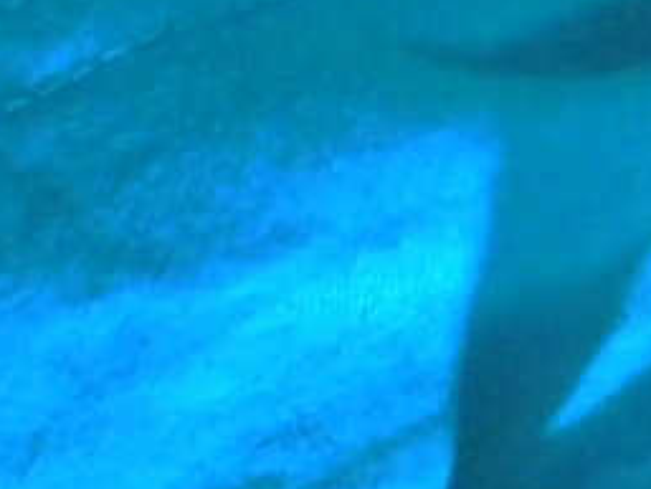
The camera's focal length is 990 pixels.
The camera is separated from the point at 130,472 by 81 mm.
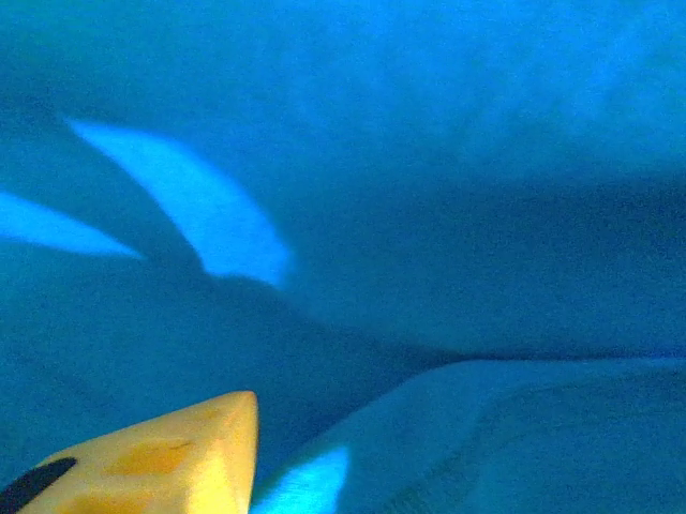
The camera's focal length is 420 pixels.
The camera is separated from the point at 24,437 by 114 mm.
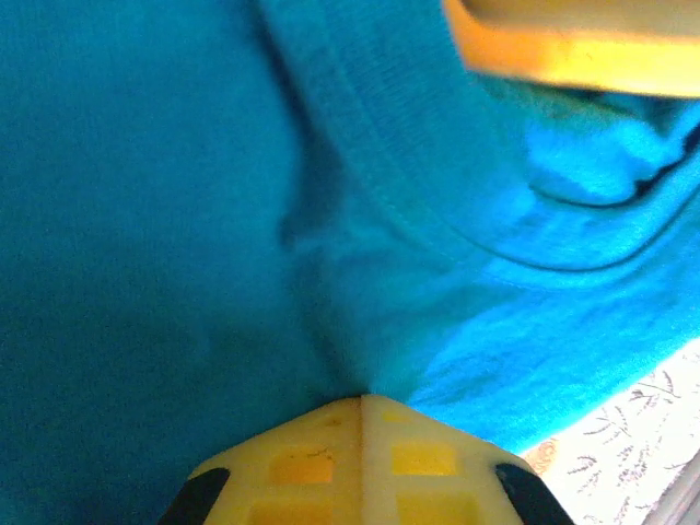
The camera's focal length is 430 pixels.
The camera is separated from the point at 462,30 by 74 mm.
